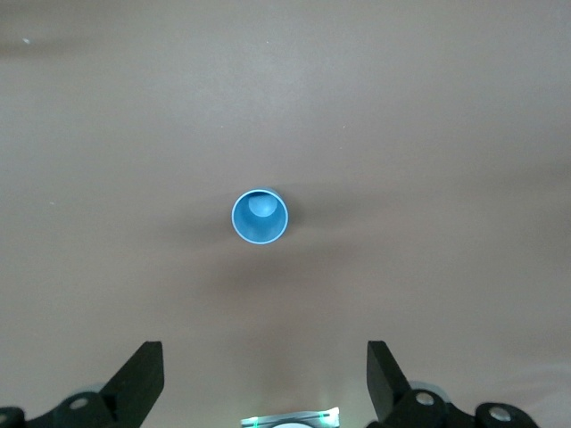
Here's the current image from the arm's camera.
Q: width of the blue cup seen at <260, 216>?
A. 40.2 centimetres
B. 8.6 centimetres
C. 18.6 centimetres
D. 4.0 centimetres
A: B
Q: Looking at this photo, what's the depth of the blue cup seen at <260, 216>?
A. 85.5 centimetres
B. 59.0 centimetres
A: B
